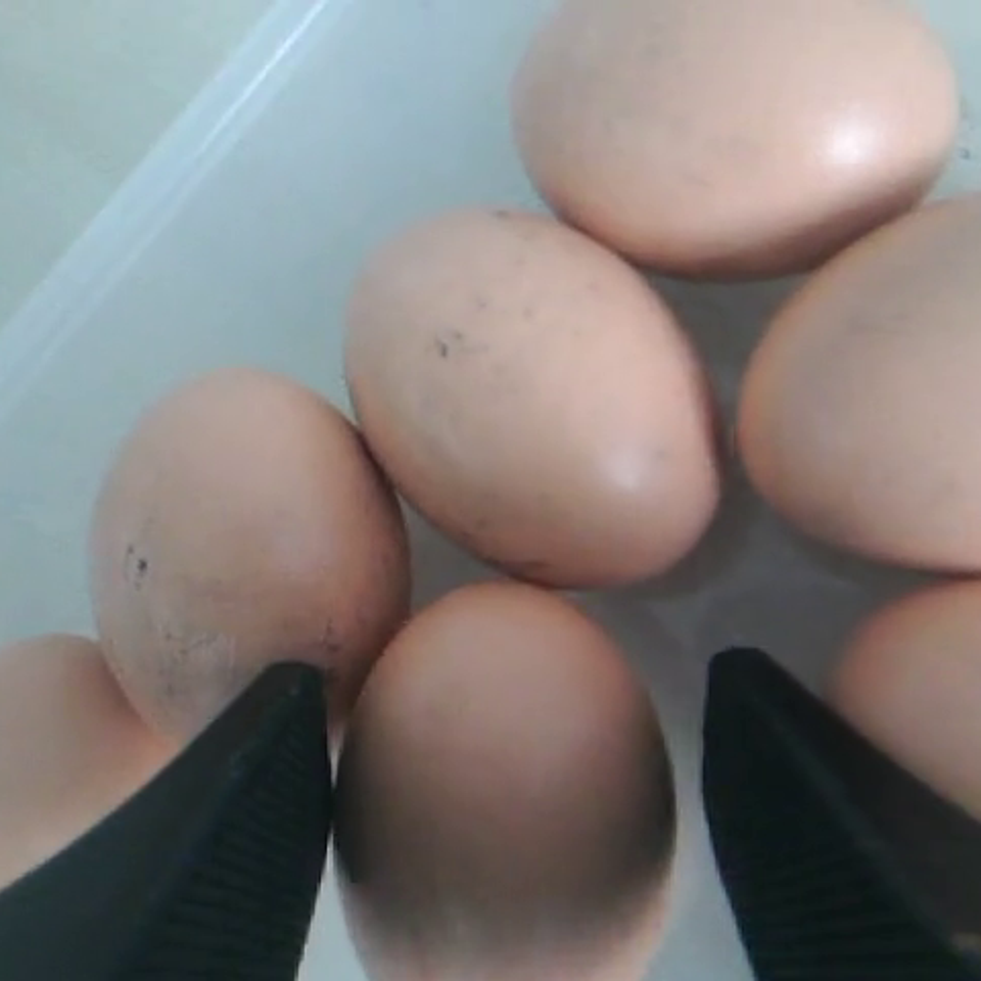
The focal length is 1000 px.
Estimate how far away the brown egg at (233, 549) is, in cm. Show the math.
Physical span ≈ 4.1 cm
Opposite edges: (92, 563), (405, 534)
Span in pixels = sqrt((405 - 92)^2 + (563 - 534)^2) = 314 px
Depth = focal length * physical span / span in pixels = 1000 * 4.1 / 314 = 13.1 cm
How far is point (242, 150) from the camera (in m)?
0.191
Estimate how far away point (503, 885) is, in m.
0.098
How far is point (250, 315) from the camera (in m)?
0.185
